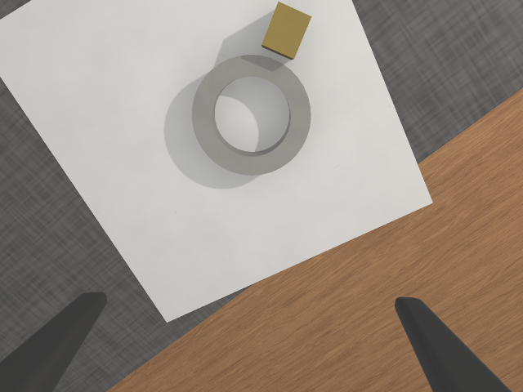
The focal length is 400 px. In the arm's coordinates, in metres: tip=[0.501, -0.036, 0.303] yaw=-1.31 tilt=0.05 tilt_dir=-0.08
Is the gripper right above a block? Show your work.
Block: at (286, 31)
Going straight down, the gripper lands at: (260, 128)
Gap right in the image ≈ 0.022 m
Gap up in the image ≈ 0.089 m
Image right, in the arm's axes = (cos(yaw), sin(yaw)) = (cos(-1.31), sin(-1.31)) = (0.258, -0.966)
Image up, in the arm's axes = (-sin(yaw), cos(yaw)) = (0.966, 0.258)
Move = gap right × image right + gap up × image up = 0.022 × (0.258, -0.966) + 0.089 × (0.966, 0.258) = (0.092, 0.002) m
Target = tip + move = (0.501, -0.036) + (0.092, 0.002) = (0.593, -0.034) m
Distance to move = √(0.092² + 0.002²) = 0.092 m
Lined up (within 0.02 m)? 0.092 ≥ 0.02, so no
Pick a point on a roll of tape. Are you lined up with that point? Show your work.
Roll of tape: at (214, 136)
Going straight down, the gripper lands at: (260, 128)
Gap right in the image ≈ -0.045 m
Gap up in the image ≈ -0.005 m
Image right, in the arm's axes = (cos(yaw), sin(yaw)) = (cos(-1.31), sin(-1.31)) = (0.258, -0.966)
Image up, in the arm's axes = (-sin(yaw), cos(yaw)) = (0.966, 0.258)
Move = gap right × image right + gap up × image up = -0.045 × (0.258, -0.966) + (-0.005) × (0.966, 0.258) = (-0.016, 0.042) m
Target = tip + move = (0.501, -0.036) + (-0.016, 0.042) = (0.485, 0.006) m
Distance to move = √((-0.016)² + 0.042²) = 0.045 m
Lined up (within 0.02 m)? 0.045 ≥ 0.02, so no
